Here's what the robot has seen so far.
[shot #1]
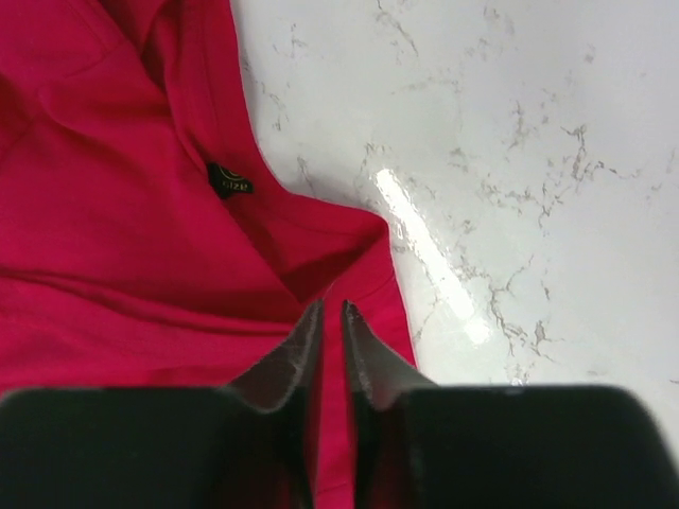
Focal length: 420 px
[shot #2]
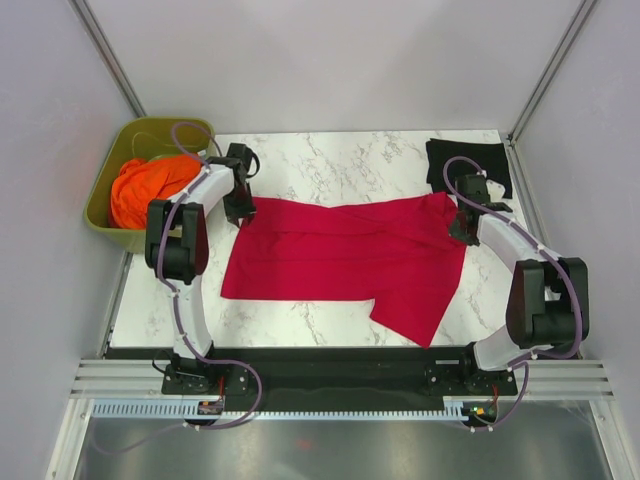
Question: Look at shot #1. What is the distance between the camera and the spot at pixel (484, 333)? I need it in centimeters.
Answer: The estimated depth of the spot at pixel (484, 333) from the camera is 21.2 centimeters.

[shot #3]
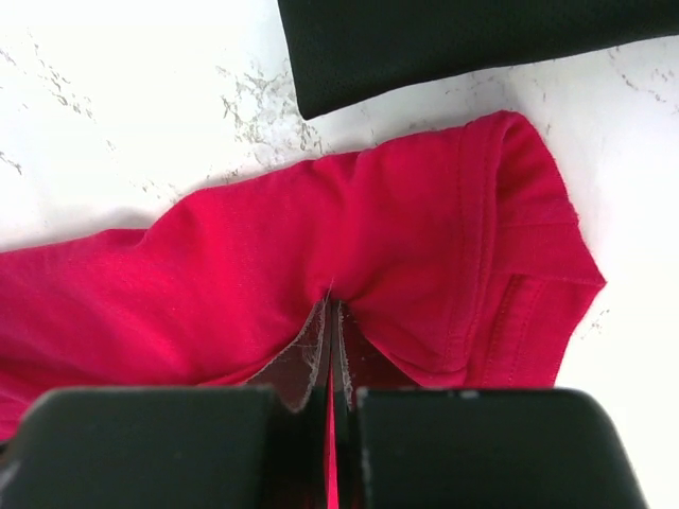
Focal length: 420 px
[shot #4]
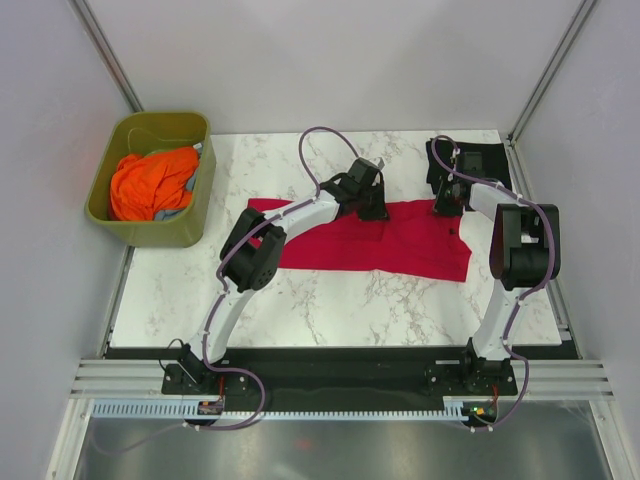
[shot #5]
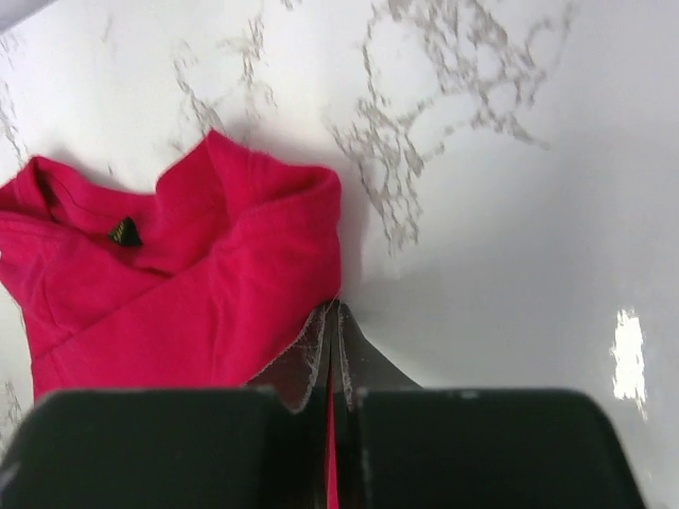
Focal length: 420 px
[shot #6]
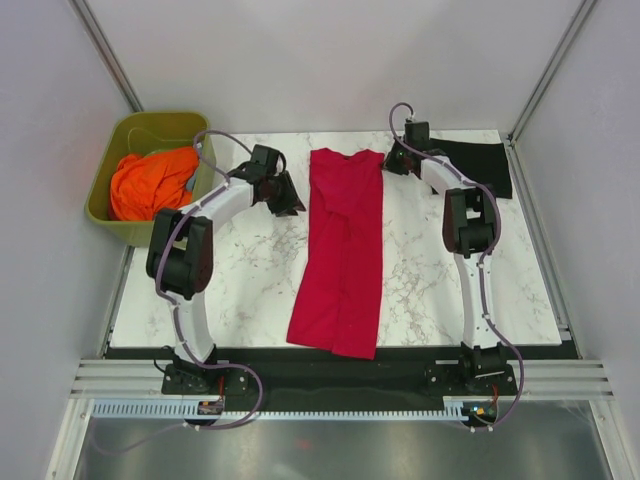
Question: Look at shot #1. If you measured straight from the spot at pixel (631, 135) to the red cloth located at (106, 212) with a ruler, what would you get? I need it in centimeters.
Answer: As the crow flies, the spot at pixel (631, 135) to the red cloth located at (106, 212) is 24.2 centimeters.

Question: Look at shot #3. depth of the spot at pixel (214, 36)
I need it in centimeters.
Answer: The range from the camera to the spot at pixel (214, 36) is 13.4 centimeters.

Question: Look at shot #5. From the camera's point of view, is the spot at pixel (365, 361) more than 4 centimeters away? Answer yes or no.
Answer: yes

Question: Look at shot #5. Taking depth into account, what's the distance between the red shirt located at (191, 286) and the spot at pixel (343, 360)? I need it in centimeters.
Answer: In the real scene, the red shirt located at (191, 286) and the spot at pixel (343, 360) are separated by 10.5 centimeters, point to point.

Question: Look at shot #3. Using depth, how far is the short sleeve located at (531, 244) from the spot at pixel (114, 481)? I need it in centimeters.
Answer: Measured in 3D, the distance from the short sleeve located at (531, 244) to the spot at pixel (114, 481) is 12.1 centimeters.

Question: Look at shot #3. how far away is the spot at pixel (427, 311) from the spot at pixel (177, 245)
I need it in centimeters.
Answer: The spot at pixel (427, 311) lies at a distance from the spot at pixel (177, 245) of about 9.5 centimeters.

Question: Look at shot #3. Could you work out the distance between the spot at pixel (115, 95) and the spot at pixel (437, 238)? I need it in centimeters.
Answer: Going straight from the spot at pixel (115, 95) to the spot at pixel (437, 238) covers 12.7 centimeters.

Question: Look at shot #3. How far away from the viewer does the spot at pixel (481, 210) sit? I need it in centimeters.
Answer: The camera is separated from the spot at pixel (481, 210) by 12.1 centimeters.

